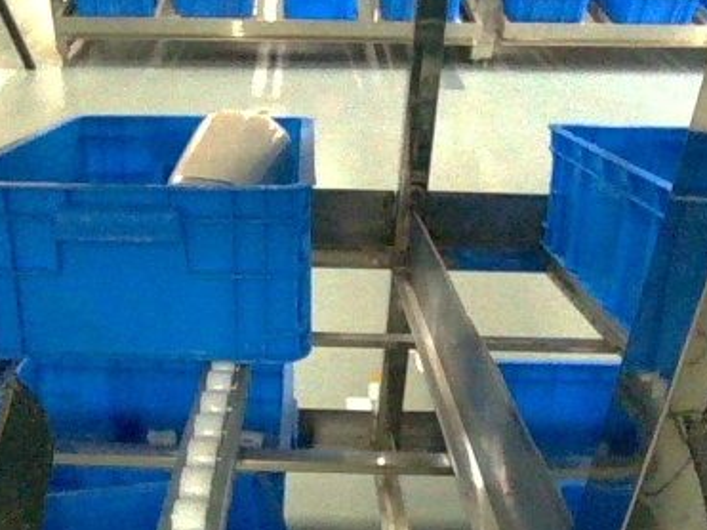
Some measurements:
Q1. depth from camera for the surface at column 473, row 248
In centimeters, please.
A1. 106.8

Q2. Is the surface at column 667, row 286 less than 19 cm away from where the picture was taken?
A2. no

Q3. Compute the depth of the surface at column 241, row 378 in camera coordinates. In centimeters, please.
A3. 68.5

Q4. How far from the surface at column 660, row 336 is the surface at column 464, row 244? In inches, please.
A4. 31.6

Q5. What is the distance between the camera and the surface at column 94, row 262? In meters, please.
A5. 0.638

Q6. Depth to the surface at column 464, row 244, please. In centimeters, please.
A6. 106.7

